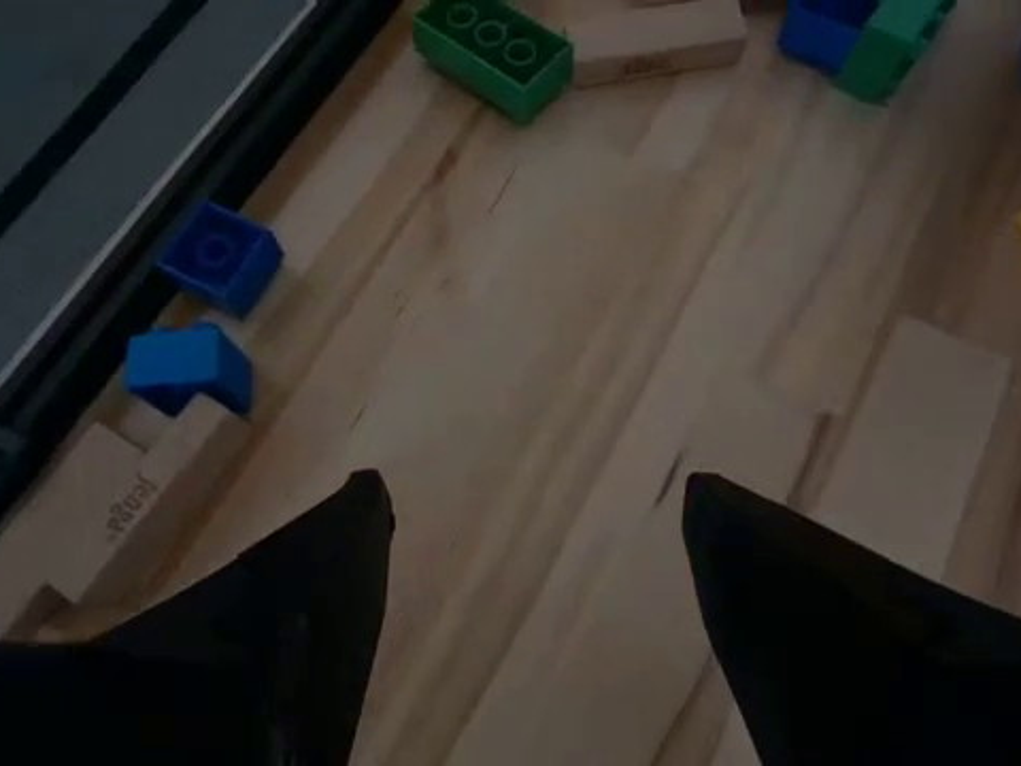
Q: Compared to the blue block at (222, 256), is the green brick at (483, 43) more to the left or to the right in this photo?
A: right
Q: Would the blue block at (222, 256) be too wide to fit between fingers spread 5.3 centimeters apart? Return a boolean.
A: False
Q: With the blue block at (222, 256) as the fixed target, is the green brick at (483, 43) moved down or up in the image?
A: down
